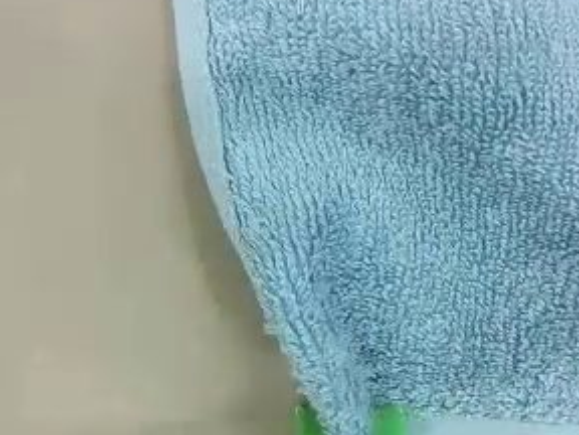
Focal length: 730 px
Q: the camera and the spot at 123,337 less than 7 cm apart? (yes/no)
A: no
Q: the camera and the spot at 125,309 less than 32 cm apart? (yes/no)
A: yes
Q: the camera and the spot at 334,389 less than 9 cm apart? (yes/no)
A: no
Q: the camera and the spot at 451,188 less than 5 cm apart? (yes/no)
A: no
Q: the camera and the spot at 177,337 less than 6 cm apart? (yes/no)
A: no
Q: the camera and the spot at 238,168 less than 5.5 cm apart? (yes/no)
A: no
